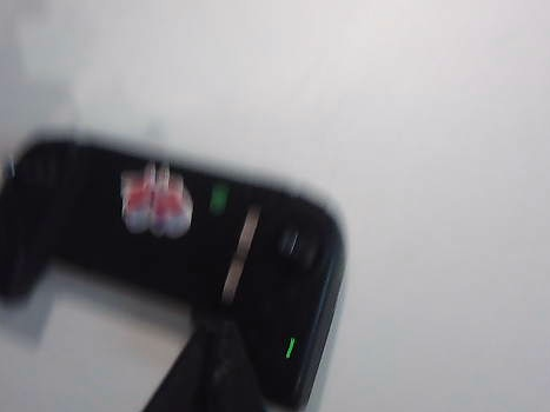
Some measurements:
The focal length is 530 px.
The lateral move that lines the hand up with the remote control at pixel (97, 224) is 10 cm to the left.
